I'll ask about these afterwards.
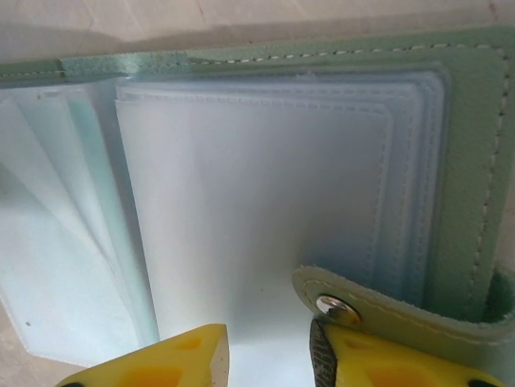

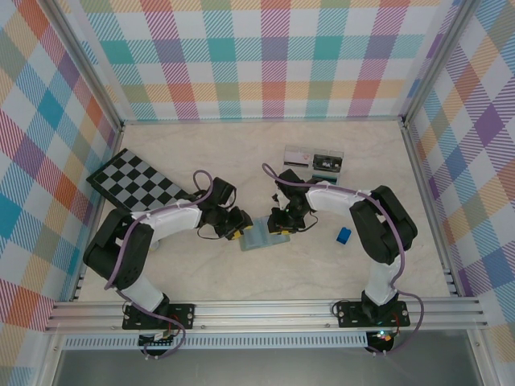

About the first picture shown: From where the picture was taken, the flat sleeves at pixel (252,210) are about 81 millimeters away.
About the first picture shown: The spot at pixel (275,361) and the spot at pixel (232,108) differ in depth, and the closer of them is the spot at pixel (232,108).
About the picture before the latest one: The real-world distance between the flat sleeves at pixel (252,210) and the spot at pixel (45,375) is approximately 212 millimeters.
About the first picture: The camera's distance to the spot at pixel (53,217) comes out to 106 millimeters.
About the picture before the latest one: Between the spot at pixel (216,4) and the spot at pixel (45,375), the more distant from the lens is the spot at pixel (45,375).
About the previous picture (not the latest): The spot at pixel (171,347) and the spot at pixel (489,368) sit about 61 millimeters from each other.
